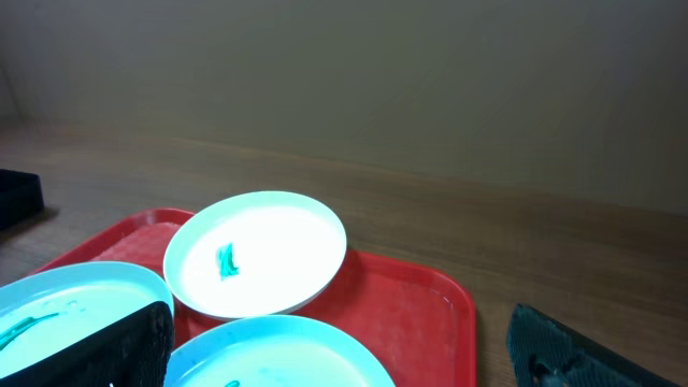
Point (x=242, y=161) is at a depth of 25.2 inches.
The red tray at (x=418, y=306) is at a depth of 13.2 inches.
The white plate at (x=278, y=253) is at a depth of 15.4 inches.
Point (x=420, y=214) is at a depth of 19.5 inches.
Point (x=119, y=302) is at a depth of 12.7 inches.
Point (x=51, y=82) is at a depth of 30.3 inches.
